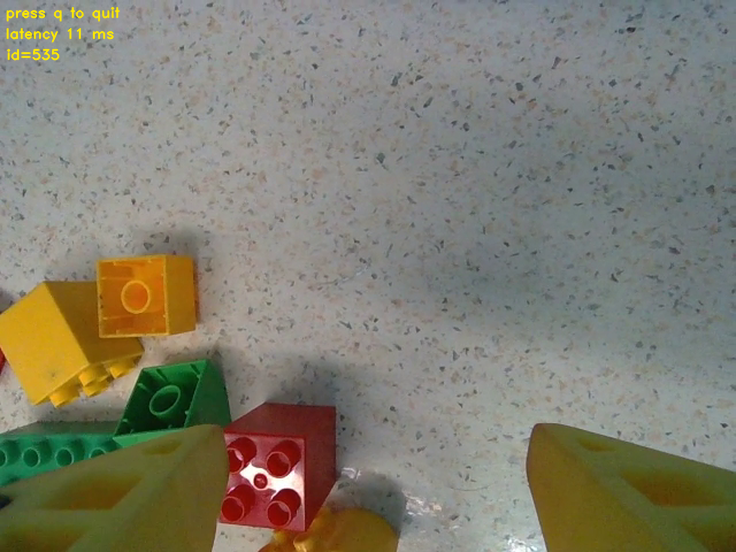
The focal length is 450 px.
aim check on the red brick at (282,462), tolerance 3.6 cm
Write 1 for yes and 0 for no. 0
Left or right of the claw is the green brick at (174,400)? left
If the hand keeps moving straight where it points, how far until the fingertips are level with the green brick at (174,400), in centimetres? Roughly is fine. 7
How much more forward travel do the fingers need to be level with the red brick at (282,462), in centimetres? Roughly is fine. 4
